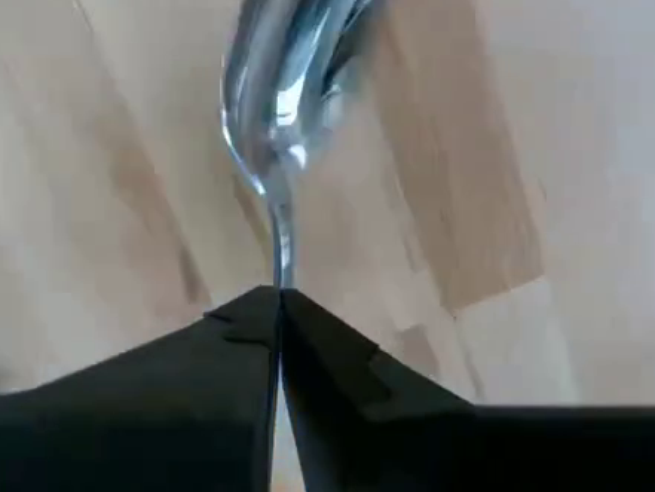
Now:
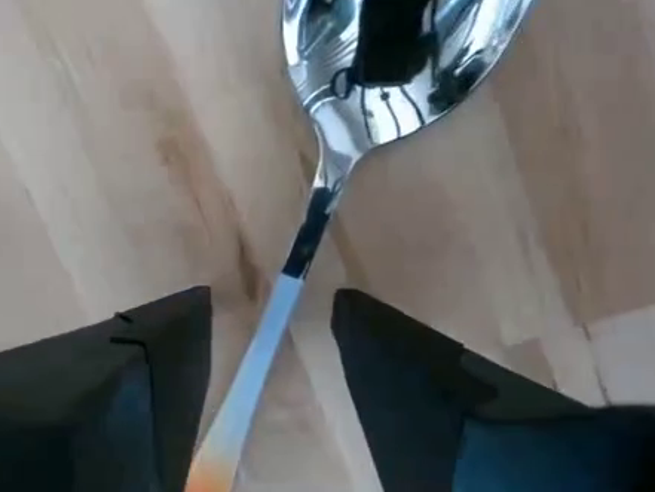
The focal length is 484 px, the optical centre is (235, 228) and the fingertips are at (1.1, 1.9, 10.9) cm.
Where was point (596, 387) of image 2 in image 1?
[465, 361]
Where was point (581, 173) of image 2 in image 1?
[441, 175]
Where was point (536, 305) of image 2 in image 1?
[417, 294]
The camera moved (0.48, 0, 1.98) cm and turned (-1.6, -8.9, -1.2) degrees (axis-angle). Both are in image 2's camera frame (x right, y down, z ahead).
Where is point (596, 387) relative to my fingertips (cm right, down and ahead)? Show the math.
Same point in image 1: (465, 361)
Lens distortion: small
With the camera's turn undone = (465, 361) rotated by (1.6, 8.9, 1.2) degrees = (560, 364)
Shift in x = 560 - 596 = -36 px
Pixels from centre = 560 - 235 = 325 px
Depth = (focal length × move right - pixels from centre × move ahead) / shift = (484 × 0.48 - 325 × 1.98) / (-36) = (232.32 - 643.5) / (-36) = -411.18 / (-36) = 11.4 cm
Right of the camera = (x - centre x) × depth / focal length = (596 - 235) × 11.4 / 484 = 8.5 cm
Down from the camera = (y - centre y) × depth / focal length = (387 - 228) × 11.4 / 484 = 3.7 cm
Offset = (right, down, depth) - fingertips = (8.5, 3.7, 11.4) - (1.1, 1.9, 10.9) = (7.4, 1.8, 0.5) cm
Between the fingers? no
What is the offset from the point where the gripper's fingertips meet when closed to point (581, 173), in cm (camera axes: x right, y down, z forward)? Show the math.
Same point in image 1: (441, 175)
Lens distortion: small
With the camera's turn undone = (441, 175) rotated by (1.6, 8.9, 1.2) degrees = (539, 162)
Shift in x = 539 - 581 = -42 px
Pixels from centre = 539 - 235 = 304 px
Depth = (focal length × move right - pixels from centre × move ahead) / shift = (484 × 0.48 - 304 × 1.98) / (-42) = (232.32 - 601.92) / (-42) = -369.6 / (-42) = 8.8 cm
Right of the camera = (x - centre x) × depth / focal length = (581 - 235) × 8.8 / 484 = 6.3 cm
Down from the camera = (y - centre y) × depth / focal length = (173 - 228) × 8.8 / 484 = -1.0 cm
Offset = (right, down, depth) - fingertips = (6.3, -1.0, 8.8) - (1.1, 1.9, 10.9) = (5.2, -2.9, -2.1) cm
Between the fingers? no
